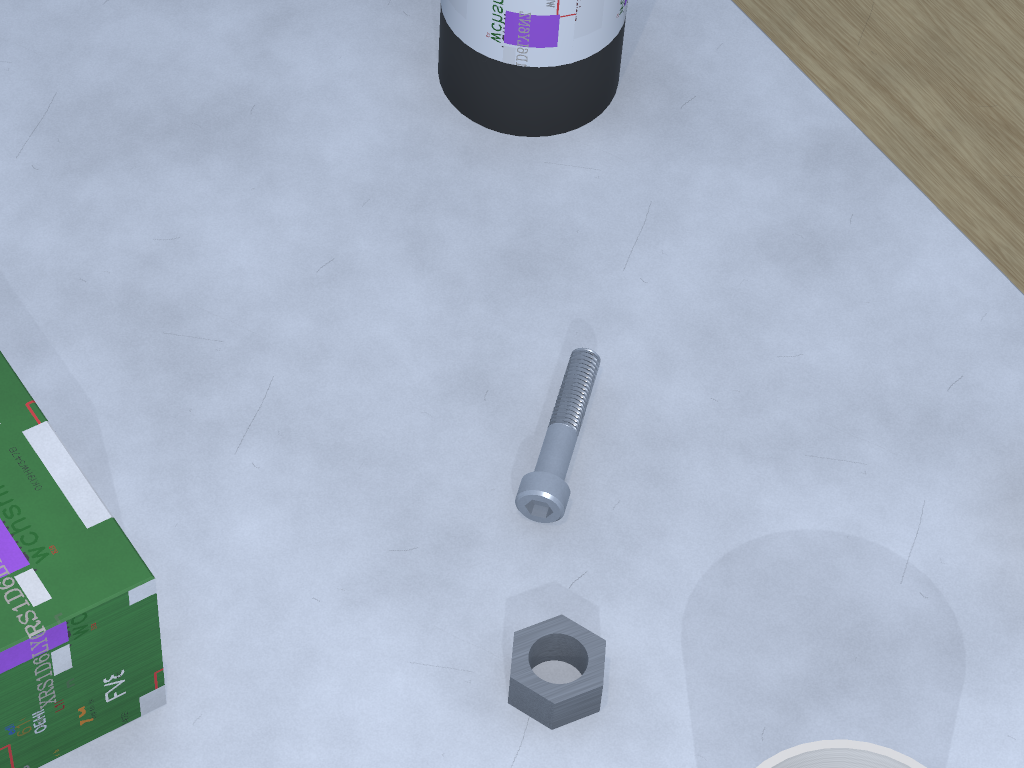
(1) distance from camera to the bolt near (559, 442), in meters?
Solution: In camera coordinates, the bolt near (559, 442) has a depth of 1.010 meters.
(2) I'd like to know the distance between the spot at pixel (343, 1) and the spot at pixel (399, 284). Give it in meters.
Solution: The spot at pixel (343, 1) and the spot at pixel (399, 284) are 0.161 meters apart.
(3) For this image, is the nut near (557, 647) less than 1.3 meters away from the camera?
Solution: yes
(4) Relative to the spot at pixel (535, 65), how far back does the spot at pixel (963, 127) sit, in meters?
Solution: Relative to the spot at pixel (535, 65), the spot at pixel (963, 127) is further back by 1.374 meters.
